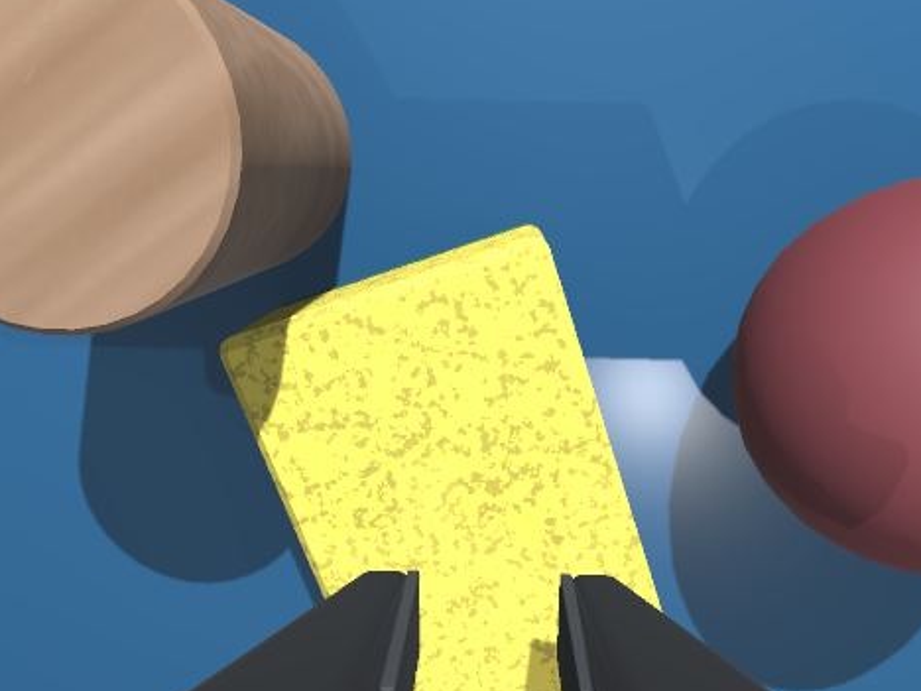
To point right at the sponge at (447, 467), I need to shift 0.3 inches left and 0.6 inches up.
To point right at the cylinder at (75, 125), I need to shift 1.9 inches left and 2.7 inches up.
The along-axis distance from the fingertips to the sponge at (447, 467) works out to 0.9 inches.
